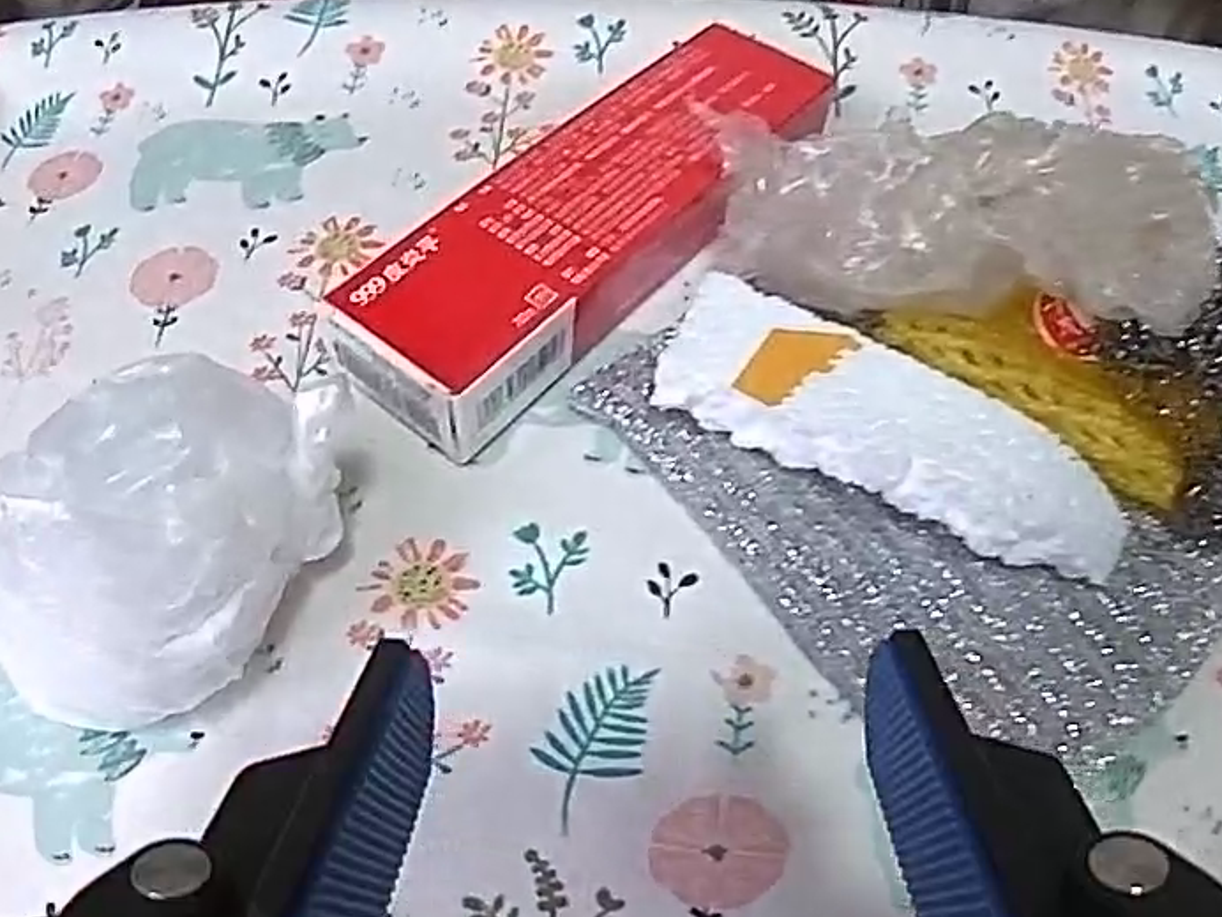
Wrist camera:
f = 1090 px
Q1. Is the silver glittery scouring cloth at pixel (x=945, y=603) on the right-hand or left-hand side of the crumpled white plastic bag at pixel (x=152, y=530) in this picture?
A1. right

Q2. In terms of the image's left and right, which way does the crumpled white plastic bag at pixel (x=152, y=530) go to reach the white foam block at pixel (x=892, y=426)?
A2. right

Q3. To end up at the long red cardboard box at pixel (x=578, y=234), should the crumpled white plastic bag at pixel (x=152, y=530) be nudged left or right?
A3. right

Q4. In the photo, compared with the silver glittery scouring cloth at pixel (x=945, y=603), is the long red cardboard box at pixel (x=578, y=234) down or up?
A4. up

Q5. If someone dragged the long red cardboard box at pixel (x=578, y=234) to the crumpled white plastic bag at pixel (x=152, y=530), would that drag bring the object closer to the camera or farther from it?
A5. closer

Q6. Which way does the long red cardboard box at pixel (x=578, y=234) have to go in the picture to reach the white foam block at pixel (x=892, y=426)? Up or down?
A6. down

